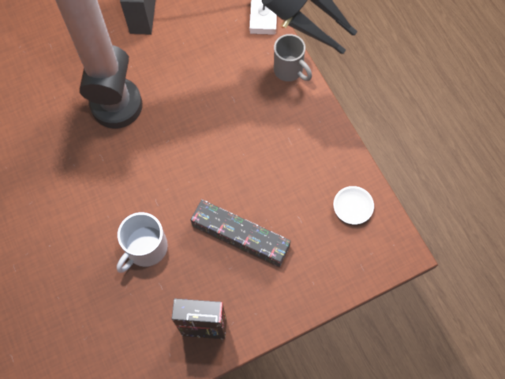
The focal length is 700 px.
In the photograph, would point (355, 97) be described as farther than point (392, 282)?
Yes

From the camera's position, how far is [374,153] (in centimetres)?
226.5

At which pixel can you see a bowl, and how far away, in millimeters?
(353,204), 1449 millimeters

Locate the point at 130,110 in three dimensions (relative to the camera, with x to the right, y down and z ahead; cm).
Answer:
(-26.0, -16.7, 149.9)

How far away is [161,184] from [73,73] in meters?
0.34

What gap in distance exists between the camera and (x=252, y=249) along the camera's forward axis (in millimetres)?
1379

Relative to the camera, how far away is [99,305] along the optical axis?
4.536ft

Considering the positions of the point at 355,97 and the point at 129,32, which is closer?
the point at 129,32

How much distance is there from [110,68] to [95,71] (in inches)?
1.10

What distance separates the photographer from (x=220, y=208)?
140.9 cm

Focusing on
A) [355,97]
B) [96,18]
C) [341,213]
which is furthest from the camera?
[355,97]

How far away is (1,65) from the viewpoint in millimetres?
1583

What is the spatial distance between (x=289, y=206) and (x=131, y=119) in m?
0.39

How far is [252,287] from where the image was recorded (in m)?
1.39

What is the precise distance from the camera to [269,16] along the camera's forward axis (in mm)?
1593

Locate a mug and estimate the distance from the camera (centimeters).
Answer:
(141, 241), 142.6 centimeters

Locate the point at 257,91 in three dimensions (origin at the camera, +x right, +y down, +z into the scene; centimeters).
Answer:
(1.1, -21.5, 155.2)

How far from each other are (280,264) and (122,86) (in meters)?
0.47

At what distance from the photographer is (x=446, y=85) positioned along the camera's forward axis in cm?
235.2
